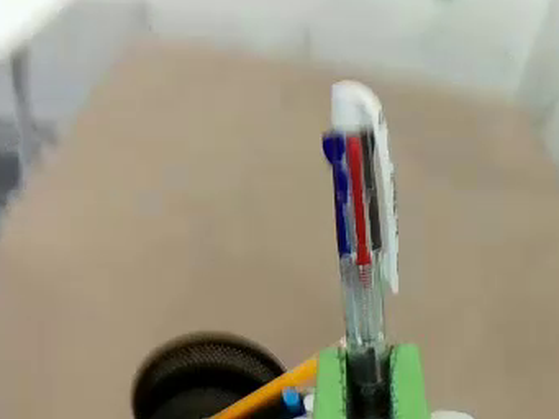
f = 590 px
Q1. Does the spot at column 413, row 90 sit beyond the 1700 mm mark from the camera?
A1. No

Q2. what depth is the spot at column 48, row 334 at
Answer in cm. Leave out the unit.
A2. 40.5

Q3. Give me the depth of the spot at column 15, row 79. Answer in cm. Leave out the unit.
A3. 105.1

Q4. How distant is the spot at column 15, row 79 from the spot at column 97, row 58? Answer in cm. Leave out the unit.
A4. 85.2

